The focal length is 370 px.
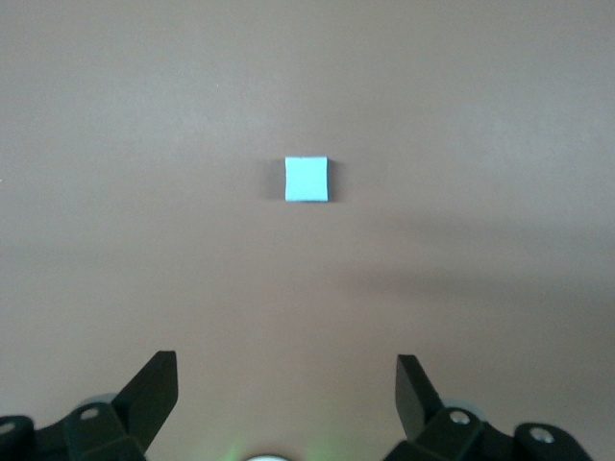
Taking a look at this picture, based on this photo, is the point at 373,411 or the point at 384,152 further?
the point at 373,411

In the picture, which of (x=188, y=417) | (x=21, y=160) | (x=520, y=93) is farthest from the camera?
(x=188, y=417)

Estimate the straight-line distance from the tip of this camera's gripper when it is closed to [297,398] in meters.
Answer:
0.539

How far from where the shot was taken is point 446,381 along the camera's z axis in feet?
2.097

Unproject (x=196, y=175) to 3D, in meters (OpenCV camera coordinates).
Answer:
(-0.179, -0.093, 0.584)

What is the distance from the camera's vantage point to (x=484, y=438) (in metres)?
0.100

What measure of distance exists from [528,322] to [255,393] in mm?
481

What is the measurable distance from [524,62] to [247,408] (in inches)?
28.13

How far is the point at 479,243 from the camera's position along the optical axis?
0.593m

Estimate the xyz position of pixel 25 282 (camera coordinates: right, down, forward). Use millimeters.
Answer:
(-483, 82, 625)

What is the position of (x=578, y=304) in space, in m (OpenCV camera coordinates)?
(0.442, 0.116, 0.607)

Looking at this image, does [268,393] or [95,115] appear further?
[268,393]

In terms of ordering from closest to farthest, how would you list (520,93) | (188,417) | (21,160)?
(520,93) < (21,160) < (188,417)

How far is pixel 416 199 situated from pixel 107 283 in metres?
0.528

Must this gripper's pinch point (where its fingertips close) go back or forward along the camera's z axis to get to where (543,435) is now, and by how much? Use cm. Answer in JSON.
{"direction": "back", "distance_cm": 6.9}

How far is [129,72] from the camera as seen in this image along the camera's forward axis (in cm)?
55.6

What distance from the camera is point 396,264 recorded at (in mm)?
603

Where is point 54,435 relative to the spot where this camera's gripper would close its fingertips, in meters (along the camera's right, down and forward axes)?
(-0.061, -0.007, -0.062)

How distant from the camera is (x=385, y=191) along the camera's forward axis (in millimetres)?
582

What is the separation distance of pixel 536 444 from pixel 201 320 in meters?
0.597

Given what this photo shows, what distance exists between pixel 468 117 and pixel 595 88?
18.7 centimetres

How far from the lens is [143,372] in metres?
0.130

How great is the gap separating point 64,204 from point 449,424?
0.668m

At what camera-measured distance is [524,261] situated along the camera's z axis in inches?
23.48

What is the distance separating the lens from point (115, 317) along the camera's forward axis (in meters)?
0.633

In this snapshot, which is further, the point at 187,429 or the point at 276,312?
the point at 187,429

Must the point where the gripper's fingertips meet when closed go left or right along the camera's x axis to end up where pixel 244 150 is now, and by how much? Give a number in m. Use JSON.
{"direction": "left", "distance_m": 0.091}
